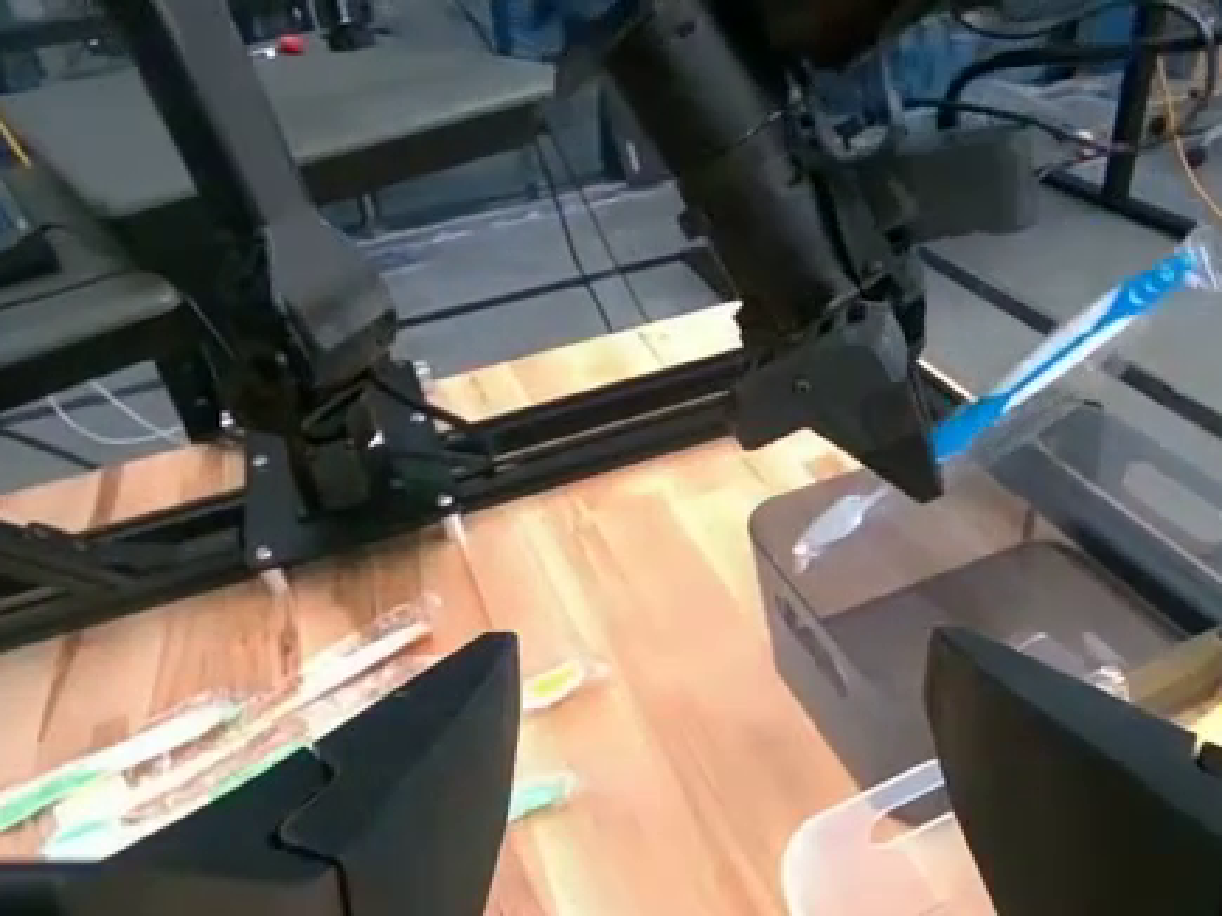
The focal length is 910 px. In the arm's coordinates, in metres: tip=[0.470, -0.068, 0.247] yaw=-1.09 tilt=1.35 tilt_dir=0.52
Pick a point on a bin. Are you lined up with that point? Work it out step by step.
Bin: at (1057, 563)
Spot straight below the gripper: below the picture
Offset right in the picture ≈ 0.167 m
Offset up in the picture ≈ 0.299 m
Picture right, in the arm's axes = (cos(yaw), sin(yaw)) = (cos(-1.09), sin(-1.09)) = (0.462, -0.887)
Picture up, in the arm's axes = (-sin(yaw), cos(yaw)) = (0.887, 0.462)
Move = offset right × picture right + offset up × picture up = 0.167 × (0.462, -0.887) + 0.299 × (0.887, 0.462) = (0.342, -0.010) m
Target = tip + move = (0.470, -0.068) + (0.342, -0.010) = (0.812, -0.078) m
Length of the move = √(0.342² + (-0.010)²) = 0.342 m
Lined up (within 0.02 m)? 0.342 ≥ 0.02, so no
